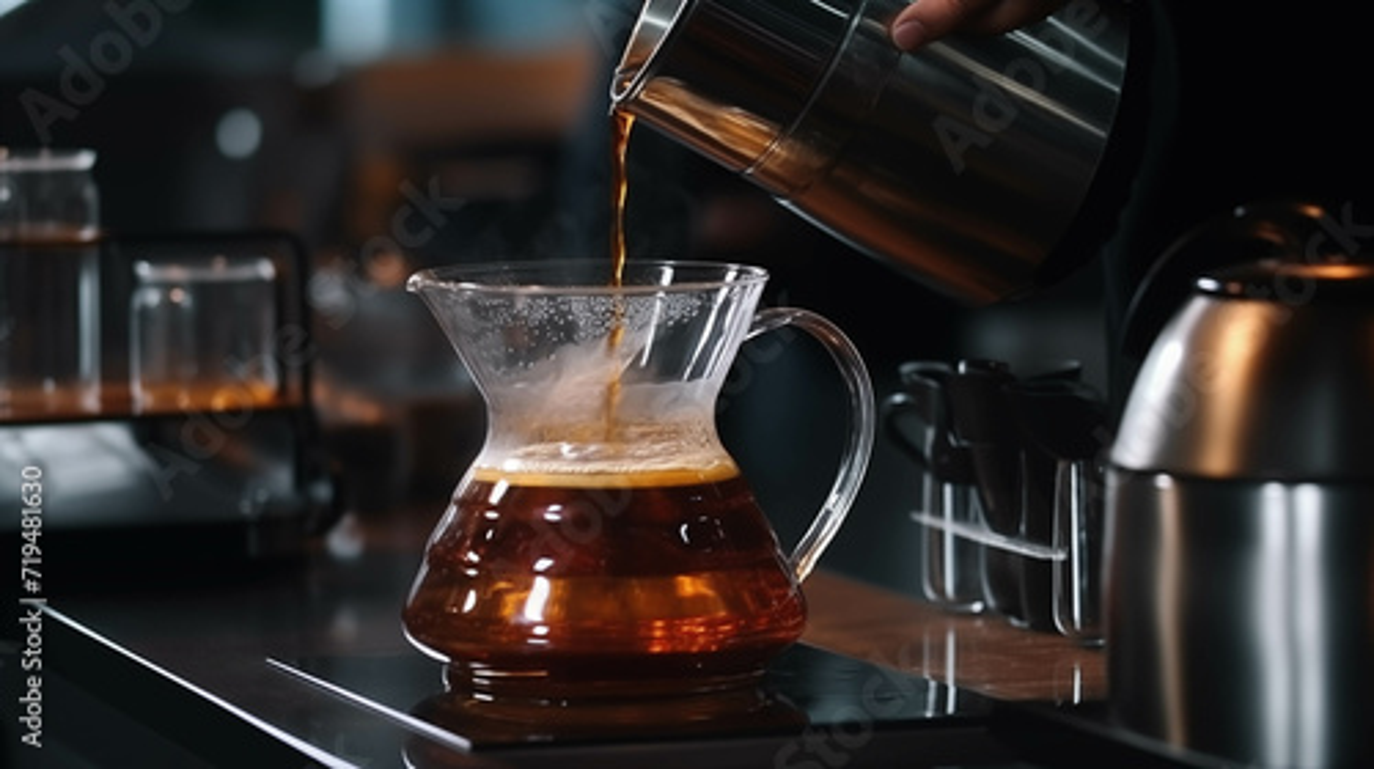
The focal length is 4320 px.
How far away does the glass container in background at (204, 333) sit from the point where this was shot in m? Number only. 2.15
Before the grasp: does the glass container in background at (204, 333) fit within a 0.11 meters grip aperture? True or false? true
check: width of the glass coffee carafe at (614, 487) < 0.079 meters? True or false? false
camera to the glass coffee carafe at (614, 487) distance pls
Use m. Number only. 1.54
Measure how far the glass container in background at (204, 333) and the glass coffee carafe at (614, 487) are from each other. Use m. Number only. 0.65
